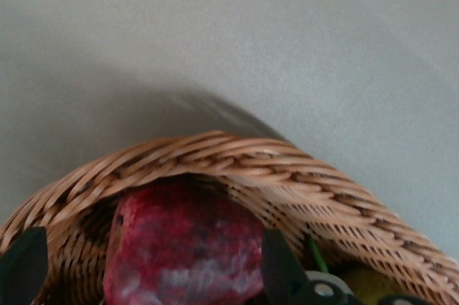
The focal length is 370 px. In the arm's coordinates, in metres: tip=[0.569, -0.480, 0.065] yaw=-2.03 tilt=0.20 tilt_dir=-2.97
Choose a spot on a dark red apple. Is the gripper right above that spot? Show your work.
Dark red apple: at (184, 253)
Where the gripper would land: (153, 244)
Error right in the picture ~ 0.014 m
Error up in the picture ~ -0.004 m
Picture right, in the arm's axes = (cos(yaw), sin(yaw)) = (cos(-2.03), sin(-2.03)) = (-0.443, -0.896)
Picture up, in the arm's axes = (-sin(yaw), cos(yaw)) = (0.896, -0.443)
Move = error right * picture right + error up * picture up = 0.014 * (-0.443, -0.896) + (-0.004) * (0.896, -0.443) = (-0.010, -0.011) m
Goal = tip + move = (0.569, -0.480) + (-0.010, -0.011) = (0.559, -0.491) m
Length of the move = sqrt((-0.010)**2 + (-0.011)**2) = 0.015 m
Lined up (within 0.02 m)? 0.015 < 0.02, so yes
